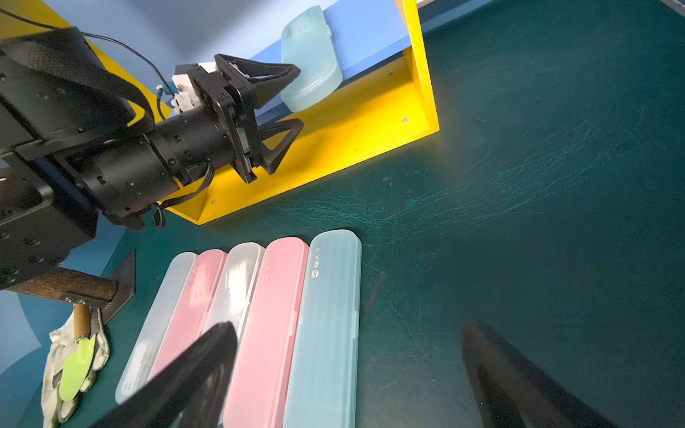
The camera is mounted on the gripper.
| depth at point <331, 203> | 0.390 m. |
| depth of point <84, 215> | 0.202 m. |
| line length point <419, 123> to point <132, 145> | 0.352 m. |
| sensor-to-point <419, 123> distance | 0.375 m. |
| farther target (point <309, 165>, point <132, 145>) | Point <309, 165>. |
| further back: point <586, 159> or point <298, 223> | Point <298, 223>. |
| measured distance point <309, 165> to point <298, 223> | 0.107 m. |
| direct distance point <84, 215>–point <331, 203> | 0.275 m. |
